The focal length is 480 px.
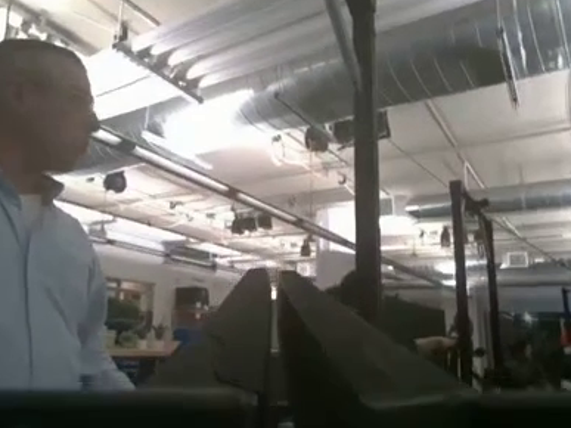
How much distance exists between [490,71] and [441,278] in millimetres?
2793

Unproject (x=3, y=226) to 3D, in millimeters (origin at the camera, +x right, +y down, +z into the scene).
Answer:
(-375, 16, 591)

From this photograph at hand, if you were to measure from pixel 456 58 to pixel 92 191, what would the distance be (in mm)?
3619

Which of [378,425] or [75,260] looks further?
[75,260]

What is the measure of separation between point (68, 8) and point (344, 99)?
1.679 meters

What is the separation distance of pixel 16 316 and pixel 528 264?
196.85 inches

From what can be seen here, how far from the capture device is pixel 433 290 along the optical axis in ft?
16.106

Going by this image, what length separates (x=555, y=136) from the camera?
3853 mm

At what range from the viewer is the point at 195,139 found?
11.405 ft

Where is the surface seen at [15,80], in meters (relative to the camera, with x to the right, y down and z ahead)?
(-0.378, -0.188, 0.626)

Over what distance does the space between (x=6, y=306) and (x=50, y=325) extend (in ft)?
0.231

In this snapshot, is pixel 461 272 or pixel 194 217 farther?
pixel 194 217

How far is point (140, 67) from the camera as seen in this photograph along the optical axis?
105.66 inches

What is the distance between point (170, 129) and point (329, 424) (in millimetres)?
3468

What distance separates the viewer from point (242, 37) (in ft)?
8.172

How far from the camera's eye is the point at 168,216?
483.5cm

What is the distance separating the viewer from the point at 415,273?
4.906 metres

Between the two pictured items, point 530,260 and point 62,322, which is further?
point 530,260

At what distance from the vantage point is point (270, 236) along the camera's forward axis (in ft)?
16.469

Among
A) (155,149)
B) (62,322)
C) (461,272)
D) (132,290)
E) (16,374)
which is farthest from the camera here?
(132,290)

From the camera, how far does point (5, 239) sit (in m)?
0.586

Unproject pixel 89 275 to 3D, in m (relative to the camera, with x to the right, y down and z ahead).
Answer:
(-0.305, 0.095, 0.705)

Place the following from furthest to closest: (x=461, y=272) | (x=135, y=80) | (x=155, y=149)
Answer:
(x=155, y=149)
(x=135, y=80)
(x=461, y=272)
